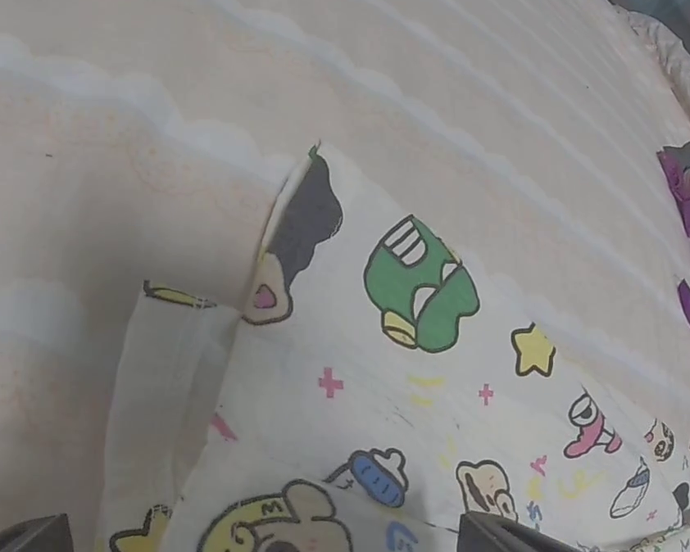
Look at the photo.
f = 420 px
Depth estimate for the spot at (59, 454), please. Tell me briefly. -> 8.0 cm or so.
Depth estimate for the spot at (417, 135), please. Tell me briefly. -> 20.1 cm or so.
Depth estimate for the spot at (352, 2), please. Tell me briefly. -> 22.0 cm or so.
